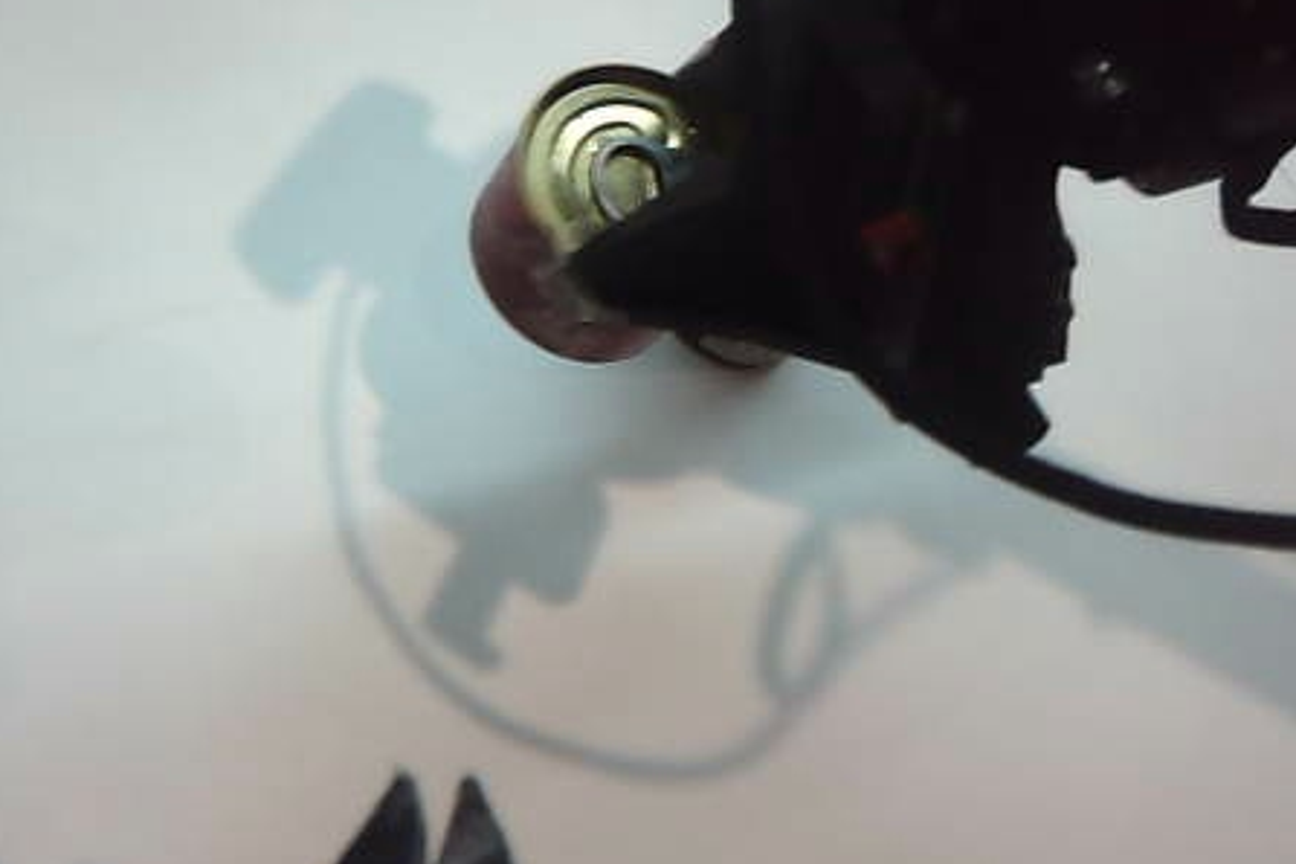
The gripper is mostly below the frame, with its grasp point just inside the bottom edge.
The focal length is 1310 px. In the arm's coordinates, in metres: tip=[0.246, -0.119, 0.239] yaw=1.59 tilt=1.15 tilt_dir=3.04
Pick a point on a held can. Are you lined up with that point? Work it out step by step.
Held can: at (578, 195)
Going straight down, the gripper lands: below the image
Offset right in the image ≈ 0.036 m
Offset up in the image ≈ 0.142 m
Image right, in the arm's axes = (cos(yaw), sin(yaw)) = (cos(1.59), sin(1.59)) = (-0.019, 1.000)
Image up, in the arm's axes = (-sin(yaw), cos(yaw)) = (-1.000, -0.019)
Move = offset right × image right + offset up × image up = 0.036 × (-0.019, 1.000) + 0.142 × (-1.000, -0.019) = (-0.143, 0.033) m
New position = tip + move = (0.246, -0.119) + (-0.143, 0.033) = (0.103, -0.086) m
Length of the move = √((-0.143)² + 0.033²) = 0.147 m
Lined up (within 0.02 m)? 0.147 ≥ 0.02, so no
